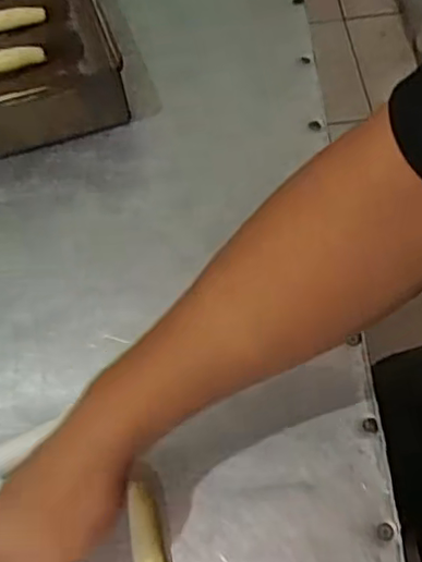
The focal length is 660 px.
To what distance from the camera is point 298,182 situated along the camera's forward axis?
1.023ft

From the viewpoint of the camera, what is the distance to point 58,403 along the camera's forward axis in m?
0.441

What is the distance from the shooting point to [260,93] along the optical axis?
22.96 inches

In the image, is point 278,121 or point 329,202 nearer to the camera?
point 329,202

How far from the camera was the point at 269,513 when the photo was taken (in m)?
0.397

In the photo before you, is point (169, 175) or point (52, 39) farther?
point (52, 39)

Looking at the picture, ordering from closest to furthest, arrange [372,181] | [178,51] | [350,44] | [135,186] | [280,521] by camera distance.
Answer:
[372,181] → [280,521] → [135,186] → [178,51] → [350,44]

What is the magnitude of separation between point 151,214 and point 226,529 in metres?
0.245

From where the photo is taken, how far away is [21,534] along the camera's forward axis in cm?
32.4

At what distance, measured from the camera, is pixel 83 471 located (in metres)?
0.325

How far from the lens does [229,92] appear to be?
0.582 meters

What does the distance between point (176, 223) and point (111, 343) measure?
0.111 m

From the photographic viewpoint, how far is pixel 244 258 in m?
0.312

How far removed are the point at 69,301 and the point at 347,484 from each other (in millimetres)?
231

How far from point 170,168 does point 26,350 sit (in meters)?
0.188

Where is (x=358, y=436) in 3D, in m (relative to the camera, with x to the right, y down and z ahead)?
(0.095, 0.100, 0.420)

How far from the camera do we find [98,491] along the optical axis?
1.054 ft

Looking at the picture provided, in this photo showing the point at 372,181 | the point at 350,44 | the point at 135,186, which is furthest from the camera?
the point at 350,44

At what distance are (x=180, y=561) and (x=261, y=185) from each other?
0.947ft

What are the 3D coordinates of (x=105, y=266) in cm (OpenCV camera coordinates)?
(-7.9, -1.1, 49.1)

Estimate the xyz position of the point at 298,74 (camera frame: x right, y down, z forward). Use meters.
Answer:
(0.078, -0.185, 0.597)

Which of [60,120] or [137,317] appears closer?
[137,317]

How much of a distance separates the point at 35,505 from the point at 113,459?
0.048 metres
